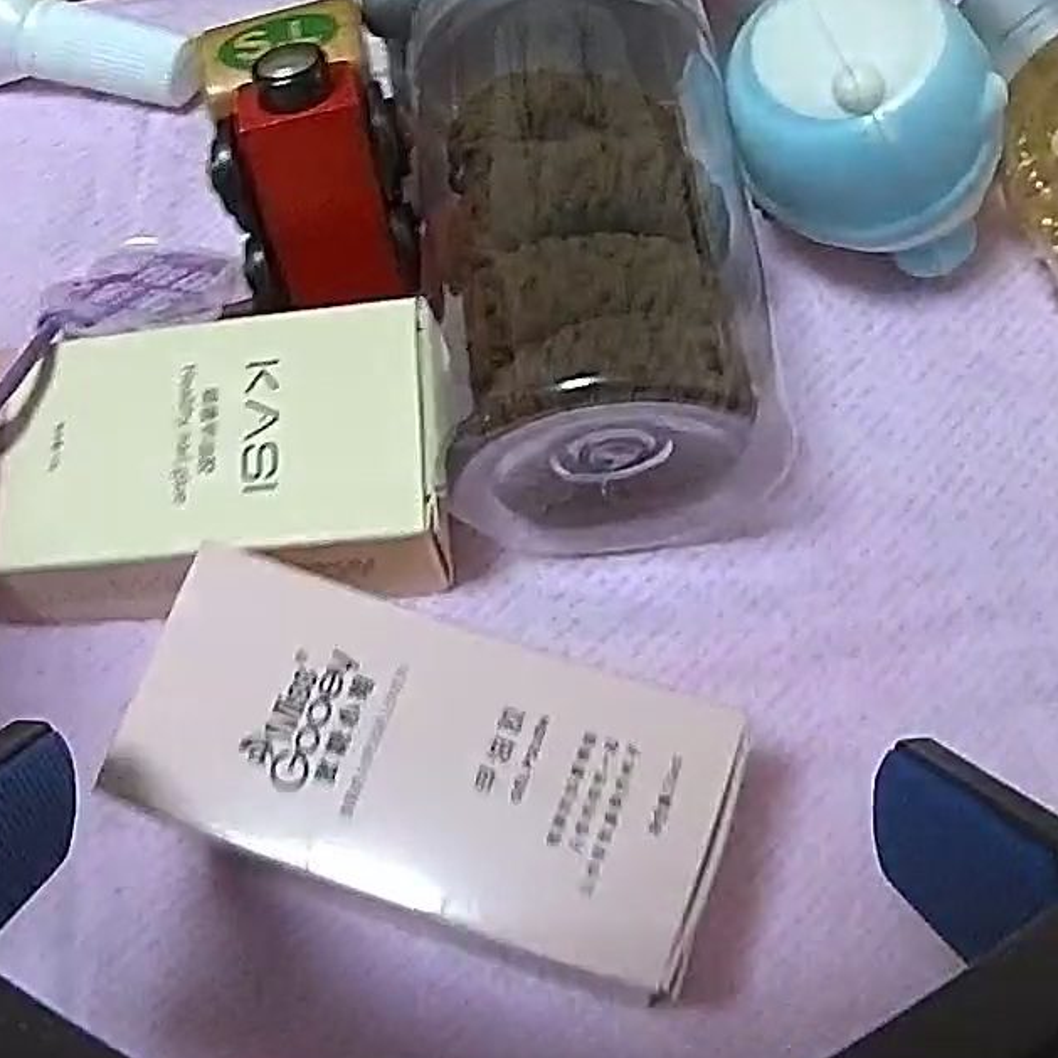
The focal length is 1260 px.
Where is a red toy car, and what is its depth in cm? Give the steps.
Pixel: (312, 160)
Edges: (214, 189), (406, 161)
Size in the image = √((406 - 214)² + (189 - 161)²) = 194 px
Physical size ≈ 3.0 cm
Depth = focal length × physical size / size in the image = 1260 × 3.0 / 194 = 19.5 cm
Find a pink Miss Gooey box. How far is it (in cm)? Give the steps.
Pixel: (498, 789)
Edges: (381, 901), (476, 635)
Size in the image = √((476 - 381)² + (901 - 635)²) = 282 px
Physical size ≈ 3.7 cm
Depth = focal length × physical size / size in the image = 1260 × 3.7 / 282 = 16.5 cm
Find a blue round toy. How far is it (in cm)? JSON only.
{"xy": [862, 91], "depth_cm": 17.3}
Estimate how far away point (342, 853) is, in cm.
15.2
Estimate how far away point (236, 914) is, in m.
0.174
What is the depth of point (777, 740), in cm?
17.8
